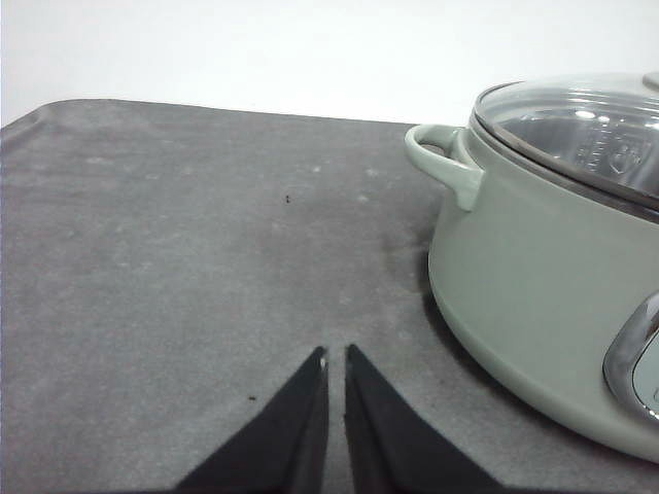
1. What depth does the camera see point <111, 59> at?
0.667 m
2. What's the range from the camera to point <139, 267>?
0.353 m
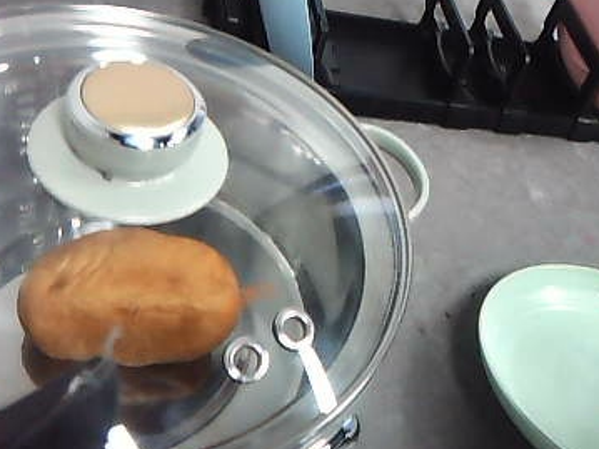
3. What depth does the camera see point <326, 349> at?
0.320 m
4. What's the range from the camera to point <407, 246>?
0.341 m
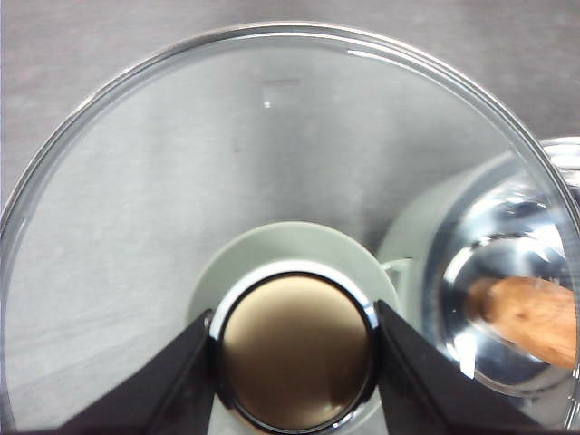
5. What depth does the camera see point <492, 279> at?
0.344 m
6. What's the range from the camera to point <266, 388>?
0.103 m
